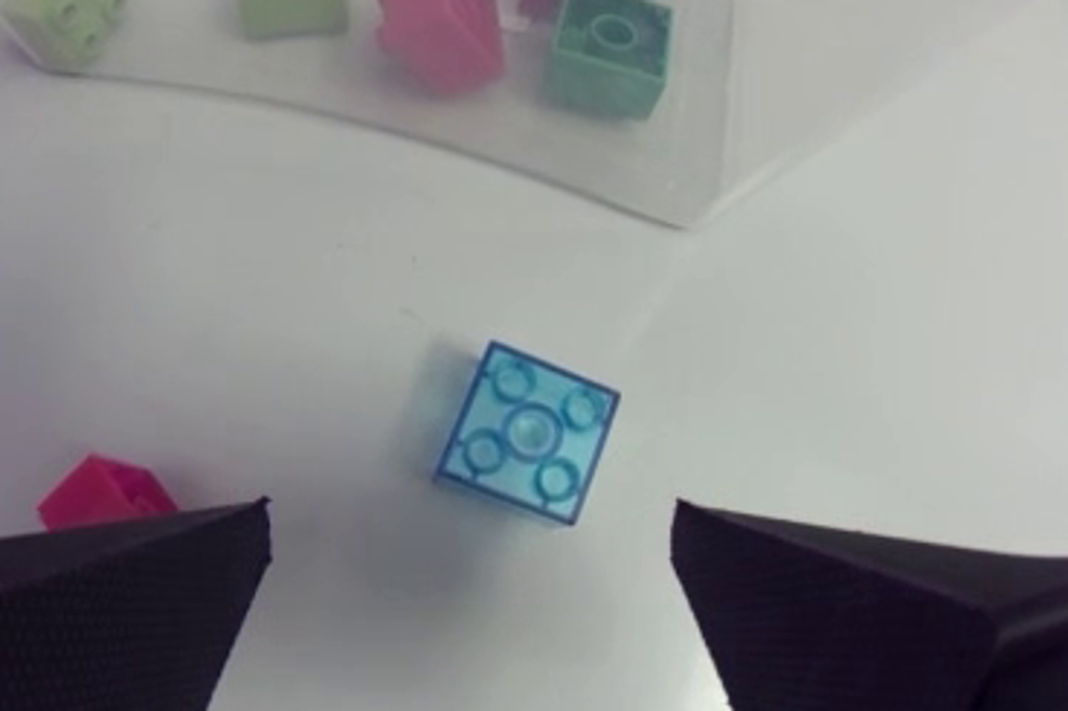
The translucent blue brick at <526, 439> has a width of 3.0 cm.
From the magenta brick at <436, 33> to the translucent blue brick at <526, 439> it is 8.7 cm.
